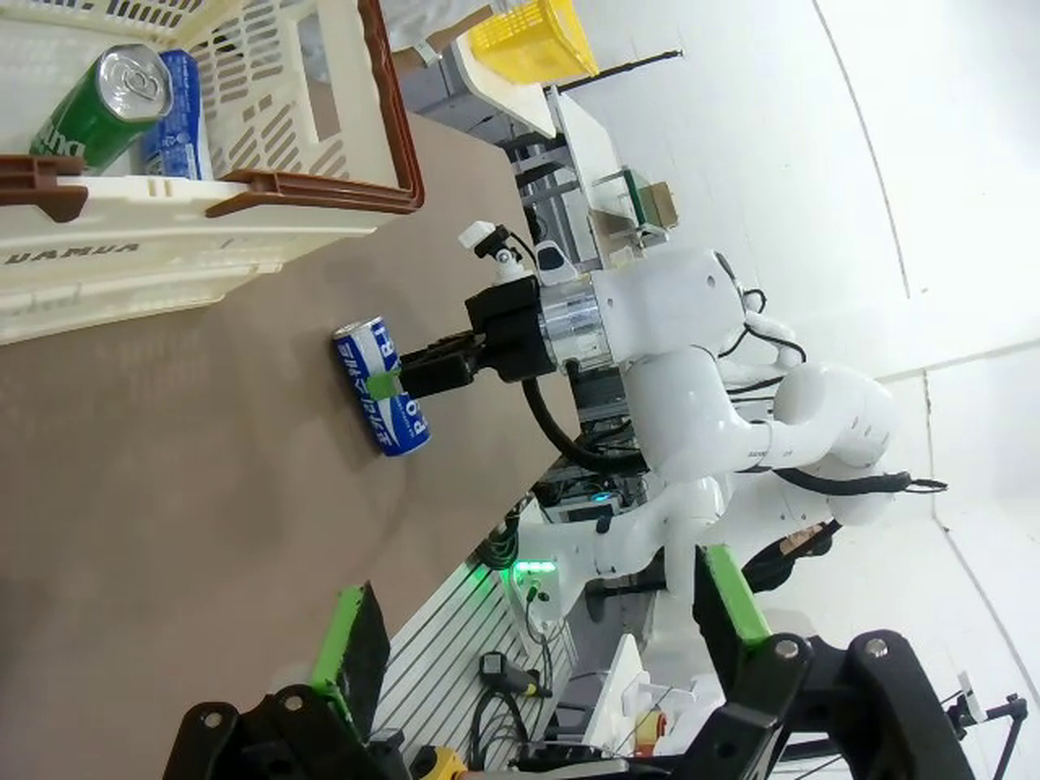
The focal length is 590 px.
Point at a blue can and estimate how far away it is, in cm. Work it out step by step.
Location: (366, 350)
Edge pixels: (355, 323), (409, 450)
Span in pixels = √((409 - 355)² + (450 - 323)²) = 138 px
Actual span ≈ 13.6 cm
Depth = focal length · actual span / span in pixels = 590 · 13.6 / 138 = 58.1 cm
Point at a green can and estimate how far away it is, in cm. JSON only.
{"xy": [121, 96], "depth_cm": 21.9}
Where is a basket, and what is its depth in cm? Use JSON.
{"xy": [537, 41], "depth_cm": 110.2}
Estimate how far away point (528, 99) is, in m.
1.409
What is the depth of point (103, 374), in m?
0.319
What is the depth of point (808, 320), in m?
3.879
